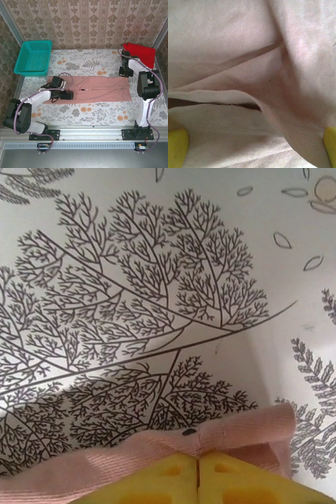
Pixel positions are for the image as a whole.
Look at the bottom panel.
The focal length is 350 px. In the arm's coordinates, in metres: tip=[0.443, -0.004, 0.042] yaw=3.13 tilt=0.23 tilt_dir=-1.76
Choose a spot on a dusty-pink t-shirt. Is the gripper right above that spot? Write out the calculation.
Dusty-pink t-shirt: pixel (11, 496)
Where the gripper would land: (194, 442)
Error right in the picture: about -0.059 m
Error up in the picture: about -0.019 m
Picture right, in the arm's axes = (cos(yaw), sin(yaw)) = (cos(3.13), sin(3.13)) = (-1.000, 0.012)
Picture up, in the arm's axes = (-sin(yaw), cos(yaw)) = (-0.012, -1.000)
Move = error right * picture right + error up * picture up = -0.059 * (-1.000, 0.012) + (-0.019) * (-0.012, -1.000) = (0.059, 0.018) m
Target = tip + move = (0.443, -0.004) + (0.059, 0.018) = (0.502, 0.014) m
Length of the move = sqrt(0.059^2 + 0.018^2) = 0.062 m
Lined up (within 0.02 m)? 0.062 >= 0.02, so no
